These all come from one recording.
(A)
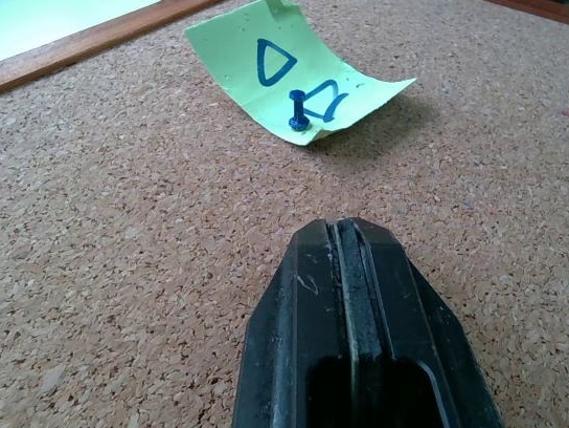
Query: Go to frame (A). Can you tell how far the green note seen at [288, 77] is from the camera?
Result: 16.0 cm.
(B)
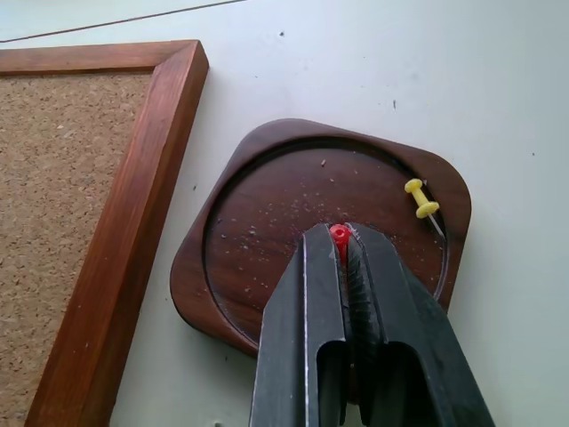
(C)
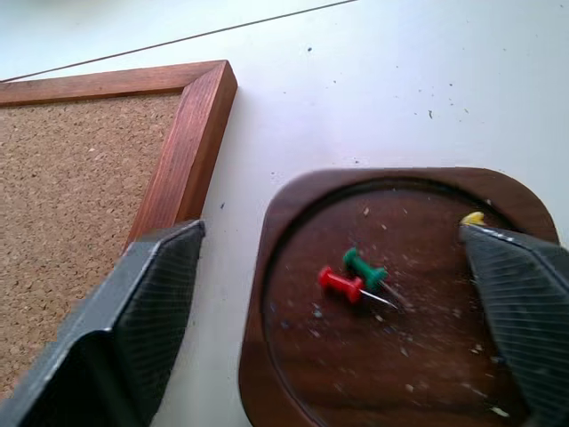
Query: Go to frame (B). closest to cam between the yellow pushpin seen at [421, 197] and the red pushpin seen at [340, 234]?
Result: The red pushpin.
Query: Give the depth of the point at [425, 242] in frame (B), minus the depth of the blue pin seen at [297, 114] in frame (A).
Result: -2.5 cm.
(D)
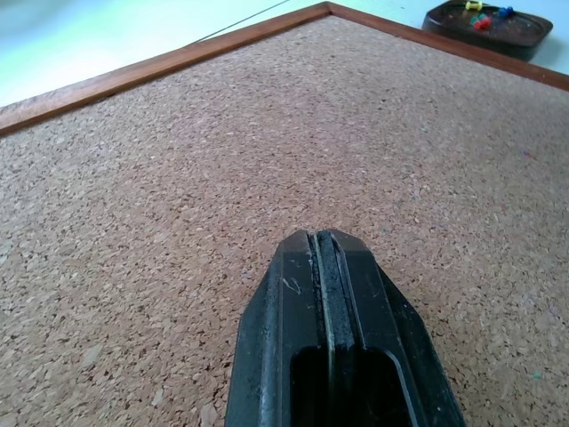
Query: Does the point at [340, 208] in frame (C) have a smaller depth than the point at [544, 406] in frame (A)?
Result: Nope.
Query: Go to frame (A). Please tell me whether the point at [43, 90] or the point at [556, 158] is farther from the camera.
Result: The point at [43, 90].
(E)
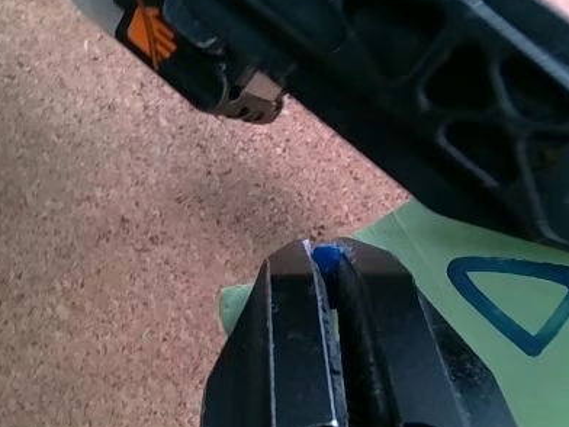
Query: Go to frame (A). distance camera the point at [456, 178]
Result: 12.8 cm.
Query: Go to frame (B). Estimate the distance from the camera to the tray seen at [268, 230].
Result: 12.5 cm.
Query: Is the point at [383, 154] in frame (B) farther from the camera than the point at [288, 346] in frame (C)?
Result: Yep.
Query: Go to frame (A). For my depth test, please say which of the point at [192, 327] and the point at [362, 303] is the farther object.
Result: The point at [192, 327].
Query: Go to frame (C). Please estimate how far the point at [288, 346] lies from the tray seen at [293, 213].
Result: 4.3 cm.
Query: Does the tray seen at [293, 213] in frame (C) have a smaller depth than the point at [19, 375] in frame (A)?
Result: Nope.
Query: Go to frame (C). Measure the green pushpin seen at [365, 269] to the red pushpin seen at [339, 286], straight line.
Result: 0.9 cm.
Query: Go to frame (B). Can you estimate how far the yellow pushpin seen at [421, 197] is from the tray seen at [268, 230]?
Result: 5.4 cm.
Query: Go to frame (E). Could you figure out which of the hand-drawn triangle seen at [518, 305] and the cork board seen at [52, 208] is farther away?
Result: The cork board.
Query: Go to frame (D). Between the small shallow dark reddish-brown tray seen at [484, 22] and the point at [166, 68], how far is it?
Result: 24.4 cm.
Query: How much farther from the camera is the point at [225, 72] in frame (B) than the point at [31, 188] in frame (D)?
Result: 5.3 cm.
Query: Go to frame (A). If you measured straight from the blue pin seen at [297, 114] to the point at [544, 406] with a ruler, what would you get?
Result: 10.6 cm.
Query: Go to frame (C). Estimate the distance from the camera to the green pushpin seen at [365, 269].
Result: 10.6 cm.
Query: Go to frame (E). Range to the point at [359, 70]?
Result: 7.4 cm.
